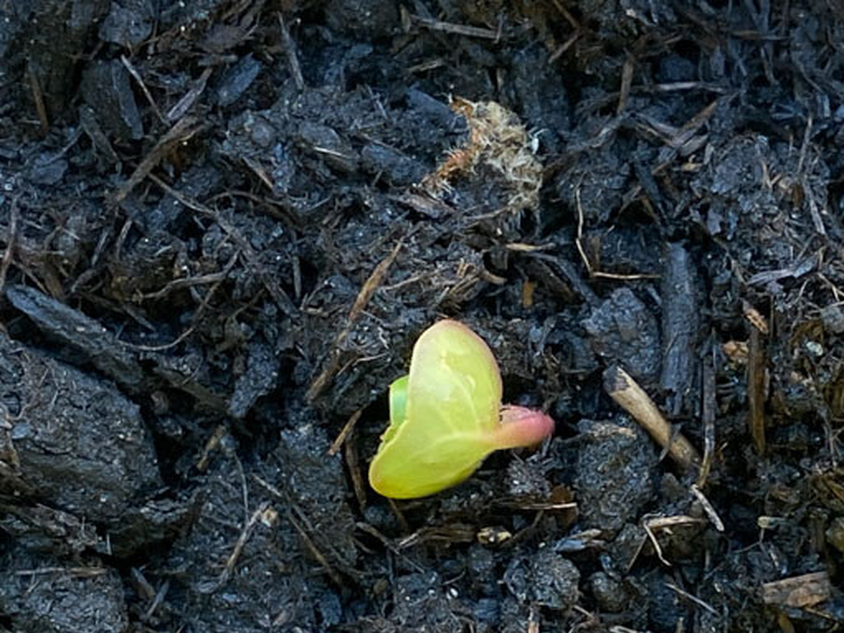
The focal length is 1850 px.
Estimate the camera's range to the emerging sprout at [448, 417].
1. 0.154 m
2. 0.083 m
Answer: 1
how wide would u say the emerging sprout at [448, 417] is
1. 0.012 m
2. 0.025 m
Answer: 1
